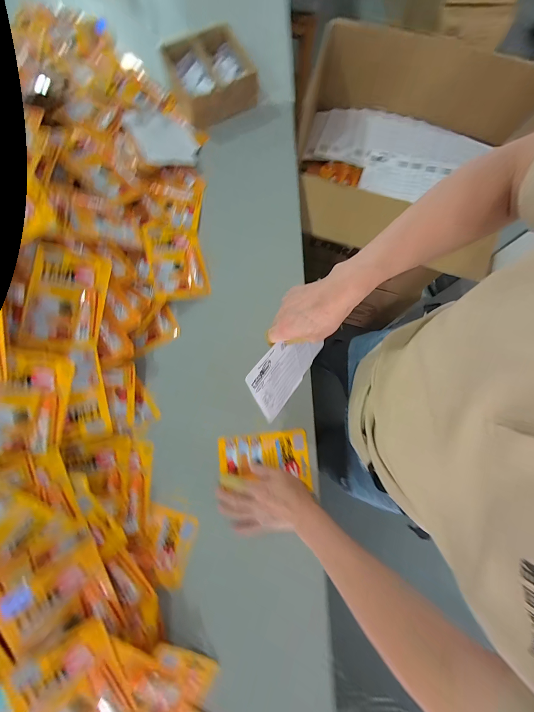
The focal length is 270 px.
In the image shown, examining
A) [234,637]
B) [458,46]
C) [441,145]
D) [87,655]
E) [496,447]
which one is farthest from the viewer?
[441,145]

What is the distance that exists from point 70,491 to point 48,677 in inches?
8.11

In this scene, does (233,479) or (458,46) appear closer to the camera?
(233,479)

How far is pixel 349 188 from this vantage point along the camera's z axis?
624 millimetres

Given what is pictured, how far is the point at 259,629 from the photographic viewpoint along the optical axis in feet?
1.66

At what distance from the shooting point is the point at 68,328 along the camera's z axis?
0.45m

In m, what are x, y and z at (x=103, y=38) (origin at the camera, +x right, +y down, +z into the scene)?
(-0.409, -0.795, 0.675)

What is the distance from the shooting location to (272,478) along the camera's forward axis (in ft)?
1.50

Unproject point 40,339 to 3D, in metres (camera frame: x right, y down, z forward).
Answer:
(-0.363, -0.026, 0.432)

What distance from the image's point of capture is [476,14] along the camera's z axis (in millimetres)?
1245

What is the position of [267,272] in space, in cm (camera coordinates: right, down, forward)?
(0.2, -22.8, 73.5)

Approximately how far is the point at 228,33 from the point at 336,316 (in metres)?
0.73

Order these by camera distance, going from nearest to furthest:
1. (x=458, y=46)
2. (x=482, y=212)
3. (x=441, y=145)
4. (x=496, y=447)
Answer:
(x=496, y=447)
(x=482, y=212)
(x=458, y=46)
(x=441, y=145)

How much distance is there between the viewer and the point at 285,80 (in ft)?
3.38

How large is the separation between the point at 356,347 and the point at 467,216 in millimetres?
411

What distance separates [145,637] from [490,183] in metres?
0.71

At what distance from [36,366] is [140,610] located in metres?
0.40

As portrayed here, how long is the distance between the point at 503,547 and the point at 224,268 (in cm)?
69.5

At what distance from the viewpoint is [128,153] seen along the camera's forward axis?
0.56 m

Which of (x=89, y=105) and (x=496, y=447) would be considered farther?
(x=89, y=105)

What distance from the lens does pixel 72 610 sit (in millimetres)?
360

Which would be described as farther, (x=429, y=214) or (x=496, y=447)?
(x=429, y=214)

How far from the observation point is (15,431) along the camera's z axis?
1.327ft
